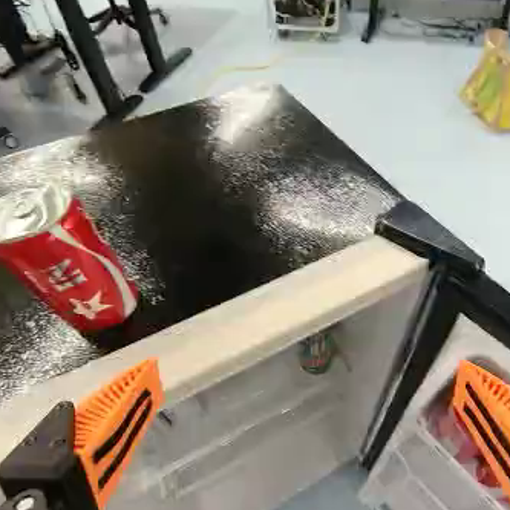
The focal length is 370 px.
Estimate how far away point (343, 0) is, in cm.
274.1
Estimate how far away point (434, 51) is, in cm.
249.7
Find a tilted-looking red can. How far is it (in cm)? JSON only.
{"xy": [68, 264], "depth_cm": 25.6}
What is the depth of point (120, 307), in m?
0.301
